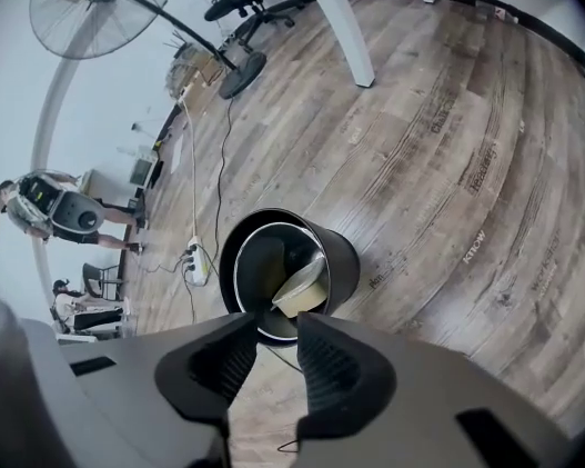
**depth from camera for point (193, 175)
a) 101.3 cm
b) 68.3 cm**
a)

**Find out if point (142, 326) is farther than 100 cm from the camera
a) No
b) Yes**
b)

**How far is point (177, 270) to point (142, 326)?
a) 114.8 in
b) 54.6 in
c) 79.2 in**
b)

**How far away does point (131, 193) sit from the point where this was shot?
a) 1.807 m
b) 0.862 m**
a)

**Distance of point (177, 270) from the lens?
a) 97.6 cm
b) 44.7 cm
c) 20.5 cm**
a)

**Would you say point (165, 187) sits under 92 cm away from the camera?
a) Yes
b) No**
b)

